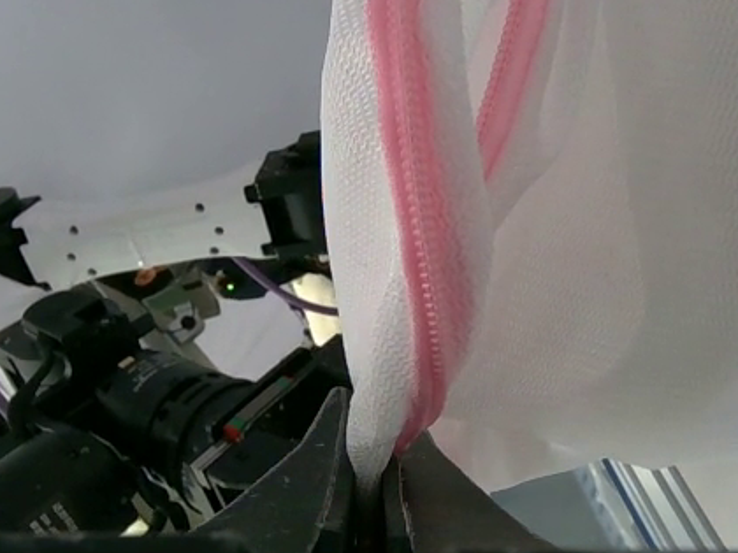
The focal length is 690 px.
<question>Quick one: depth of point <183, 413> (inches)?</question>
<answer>Along the camera's viewing axis, point <183, 413> is 10.9 in out.</answer>
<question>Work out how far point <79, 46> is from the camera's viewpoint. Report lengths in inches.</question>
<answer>Looking through the camera, point <79, 46> is about 28.9 in away.</answer>
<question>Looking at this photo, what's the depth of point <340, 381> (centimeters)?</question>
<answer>Point <340, 381> is at a depth of 25.2 cm.</answer>
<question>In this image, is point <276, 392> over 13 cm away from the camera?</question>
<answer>Yes.</answer>
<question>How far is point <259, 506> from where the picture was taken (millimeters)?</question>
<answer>Measured from the camera, point <259, 506> is 82 mm away.</answer>
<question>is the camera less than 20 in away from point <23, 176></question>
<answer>No.</answer>
